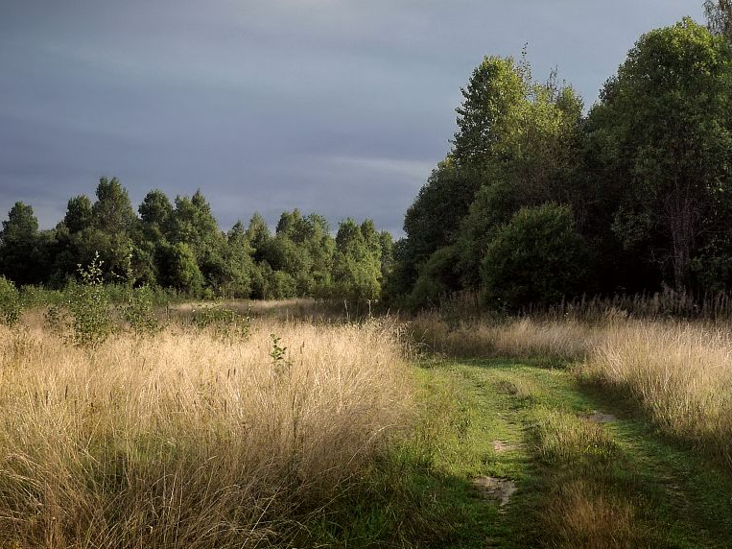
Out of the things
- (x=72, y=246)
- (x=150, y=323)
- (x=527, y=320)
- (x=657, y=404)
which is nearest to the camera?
(x=657, y=404)

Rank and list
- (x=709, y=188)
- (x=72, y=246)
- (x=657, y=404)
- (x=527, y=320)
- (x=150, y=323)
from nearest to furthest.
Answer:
(x=657, y=404) < (x=150, y=323) < (x=527, y=320) < (x=709, y=188) < (x=72, y=246)

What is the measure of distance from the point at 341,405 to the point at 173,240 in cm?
4777

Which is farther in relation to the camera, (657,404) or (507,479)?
(657,404)

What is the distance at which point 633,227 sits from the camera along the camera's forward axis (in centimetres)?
2314

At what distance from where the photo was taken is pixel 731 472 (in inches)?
217

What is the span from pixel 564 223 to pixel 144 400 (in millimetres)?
19473

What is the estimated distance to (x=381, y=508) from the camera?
473 centimetres

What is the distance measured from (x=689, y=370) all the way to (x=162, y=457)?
7.44 metres

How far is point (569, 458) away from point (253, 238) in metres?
66.8

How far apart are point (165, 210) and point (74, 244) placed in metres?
22.4

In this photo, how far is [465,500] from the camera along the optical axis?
524 centimetres

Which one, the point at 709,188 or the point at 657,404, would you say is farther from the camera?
the point at 709,188

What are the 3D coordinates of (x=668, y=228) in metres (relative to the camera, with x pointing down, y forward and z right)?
(-1.75, 23.16, 11.55)

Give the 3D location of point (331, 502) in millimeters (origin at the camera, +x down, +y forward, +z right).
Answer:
(1736, 4659, -265)

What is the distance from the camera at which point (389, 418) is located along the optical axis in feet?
22.4

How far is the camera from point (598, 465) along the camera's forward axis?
229 inches

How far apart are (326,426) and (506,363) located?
8880 millimetres

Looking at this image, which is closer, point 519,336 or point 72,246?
point 519,336

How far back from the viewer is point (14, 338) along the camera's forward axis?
365 inches

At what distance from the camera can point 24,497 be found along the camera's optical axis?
4.00 meters

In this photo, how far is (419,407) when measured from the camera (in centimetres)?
823

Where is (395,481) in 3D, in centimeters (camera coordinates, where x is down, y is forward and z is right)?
(174, 516, 25)
